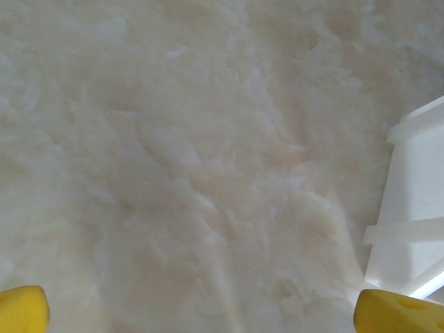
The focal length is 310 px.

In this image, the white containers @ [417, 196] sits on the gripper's right.
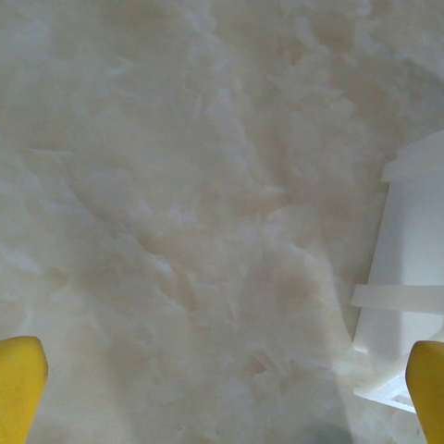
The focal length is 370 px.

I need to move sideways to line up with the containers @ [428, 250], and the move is 110 millimetres right.
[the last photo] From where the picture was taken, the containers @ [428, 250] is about 196 millimetres away.
